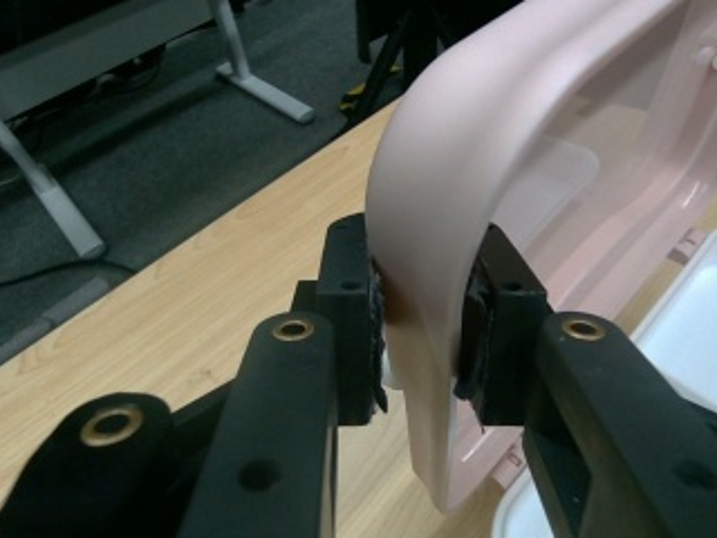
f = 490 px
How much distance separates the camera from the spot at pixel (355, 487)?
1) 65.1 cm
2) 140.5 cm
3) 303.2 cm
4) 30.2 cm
4
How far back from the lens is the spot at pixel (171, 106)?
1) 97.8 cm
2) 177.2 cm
2
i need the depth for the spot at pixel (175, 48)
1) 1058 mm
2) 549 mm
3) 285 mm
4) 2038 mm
4
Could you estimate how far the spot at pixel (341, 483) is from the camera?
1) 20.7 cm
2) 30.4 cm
2
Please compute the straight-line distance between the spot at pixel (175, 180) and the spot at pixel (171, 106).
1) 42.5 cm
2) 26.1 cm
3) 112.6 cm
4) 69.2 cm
1
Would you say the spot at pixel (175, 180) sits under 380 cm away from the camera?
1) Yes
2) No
1
